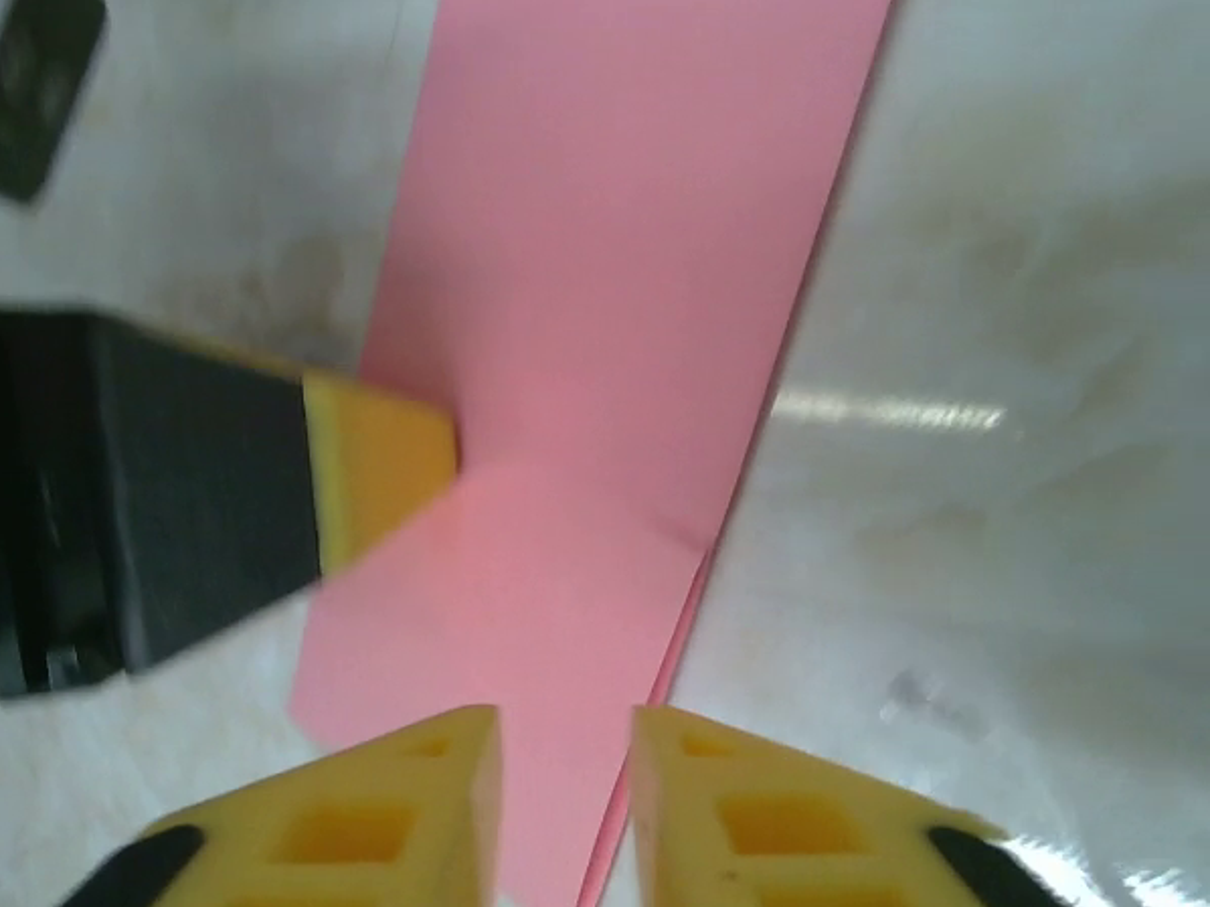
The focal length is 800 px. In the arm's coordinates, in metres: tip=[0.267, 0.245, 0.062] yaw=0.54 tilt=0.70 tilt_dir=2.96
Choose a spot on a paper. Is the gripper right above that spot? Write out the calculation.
Paper: at (636, 114)
Going straight down, the gripper lands at: (732, 641)
Error right in the image ~ -0.016 m
Error up in the image ~ 0.094 m
Image right, in the arm's axes = (cos(yaw), sin(yaw)) = (cos(0.54), sin(0.54)) = (0.858, 0.514)
Image up, in the arm's axes = (-sin(yaw), cos(yaw)) = (-0.514, 0.858)
Move = error right * image right + error up * image up = -0.016 * (0.858, 0.514) + 0.094 * (-0.514, 0.858) = (-0.062, 0.072) m
Target = tip + move = (0.267, 0.245) + (-0.062, 0.072) = (0.205, 0.317) m
Distance to move = sqrt((-0.062)**2 + 0.072**2) = 0.095 m
Lined up (within 0.02 m)? 0.095 >= 0.02, so no
